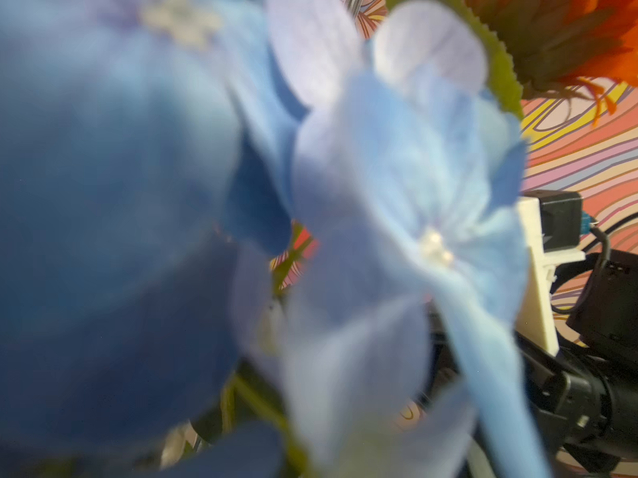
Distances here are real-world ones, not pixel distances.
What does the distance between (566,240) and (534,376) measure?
0.073 m

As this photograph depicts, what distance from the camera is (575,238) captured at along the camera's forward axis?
16.1 centimetres

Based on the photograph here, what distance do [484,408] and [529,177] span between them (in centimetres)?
62.2

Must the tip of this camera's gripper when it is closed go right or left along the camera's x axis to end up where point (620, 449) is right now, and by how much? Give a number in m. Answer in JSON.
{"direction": "right", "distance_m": 0.192}

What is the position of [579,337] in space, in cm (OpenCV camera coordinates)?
(18.1, 6.4, 19.9)

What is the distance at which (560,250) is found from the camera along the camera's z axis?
16.3 centimetres

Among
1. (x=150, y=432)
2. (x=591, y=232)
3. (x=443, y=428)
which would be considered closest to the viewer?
(x=150, y=432)

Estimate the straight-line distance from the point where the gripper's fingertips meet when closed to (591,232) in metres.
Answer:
0.193

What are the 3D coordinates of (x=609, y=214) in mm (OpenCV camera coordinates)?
(495, -40, 488)

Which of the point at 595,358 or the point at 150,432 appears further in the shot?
the point at 595,358

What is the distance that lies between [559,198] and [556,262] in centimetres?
3.3

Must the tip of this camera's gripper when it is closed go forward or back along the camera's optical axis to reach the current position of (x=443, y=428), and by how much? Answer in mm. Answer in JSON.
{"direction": "back", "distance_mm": 26}

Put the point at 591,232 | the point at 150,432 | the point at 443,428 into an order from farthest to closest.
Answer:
the point at 591,232 > the point at 443,428 > the point at 150,432

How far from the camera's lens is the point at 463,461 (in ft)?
0.260

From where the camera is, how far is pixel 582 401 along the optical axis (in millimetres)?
149

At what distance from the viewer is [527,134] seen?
1.796ft

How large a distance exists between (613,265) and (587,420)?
91 mm

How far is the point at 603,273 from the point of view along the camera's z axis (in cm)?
18.4

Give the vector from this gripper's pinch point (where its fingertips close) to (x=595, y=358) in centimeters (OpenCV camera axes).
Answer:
(18.8, 2.4, 9.4)

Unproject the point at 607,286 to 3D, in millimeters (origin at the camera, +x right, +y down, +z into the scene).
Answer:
(183, 28, 182)

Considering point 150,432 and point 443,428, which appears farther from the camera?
point 443,428

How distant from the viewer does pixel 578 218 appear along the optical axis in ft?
0.518

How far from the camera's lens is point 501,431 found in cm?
6.8

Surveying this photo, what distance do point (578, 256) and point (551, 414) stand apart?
0.266ft

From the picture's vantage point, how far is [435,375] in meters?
0.181
